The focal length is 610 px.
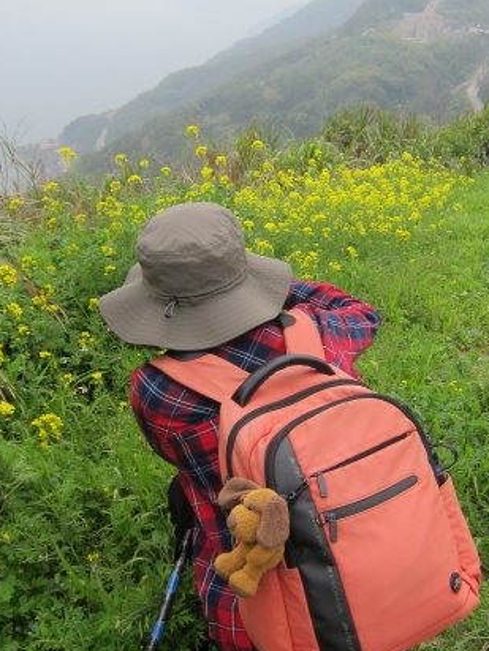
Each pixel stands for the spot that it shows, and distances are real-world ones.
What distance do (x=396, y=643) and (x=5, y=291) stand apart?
2660 mm

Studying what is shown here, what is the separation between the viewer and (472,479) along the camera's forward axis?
268 cm

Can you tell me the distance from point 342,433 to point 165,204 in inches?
138

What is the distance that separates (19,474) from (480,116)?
11472 mm

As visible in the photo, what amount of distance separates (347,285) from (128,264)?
156 centimetres

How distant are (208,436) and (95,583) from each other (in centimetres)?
93

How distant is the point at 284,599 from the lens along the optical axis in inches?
51.7

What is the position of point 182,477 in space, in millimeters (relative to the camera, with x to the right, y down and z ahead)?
(-164, 409, 1673)

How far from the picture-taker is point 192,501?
1.66 m

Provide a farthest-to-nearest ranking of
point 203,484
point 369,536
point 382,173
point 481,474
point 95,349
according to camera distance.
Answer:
point 382,173
point 95,349
point 481,474
point 203,484
point 369,536

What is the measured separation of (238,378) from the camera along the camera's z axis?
1422 millimetres

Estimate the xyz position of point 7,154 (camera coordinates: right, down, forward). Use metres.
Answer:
(-1.54, -1.12, 4.01)

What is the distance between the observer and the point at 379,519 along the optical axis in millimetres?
1301

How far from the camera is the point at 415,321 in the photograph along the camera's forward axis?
162 inches

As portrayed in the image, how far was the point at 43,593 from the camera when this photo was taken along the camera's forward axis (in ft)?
6.72

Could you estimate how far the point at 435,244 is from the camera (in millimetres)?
5290

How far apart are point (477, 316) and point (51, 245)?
293 centimetres

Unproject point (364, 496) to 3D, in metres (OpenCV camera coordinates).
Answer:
(0.26, 0.37, 1.30)

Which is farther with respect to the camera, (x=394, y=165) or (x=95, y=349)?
(x=394, y=165)

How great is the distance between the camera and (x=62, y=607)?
2.01 meters

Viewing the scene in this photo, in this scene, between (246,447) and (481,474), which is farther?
(481,474)

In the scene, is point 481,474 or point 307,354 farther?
point 481,474

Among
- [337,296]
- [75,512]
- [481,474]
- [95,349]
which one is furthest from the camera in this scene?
[95,349]
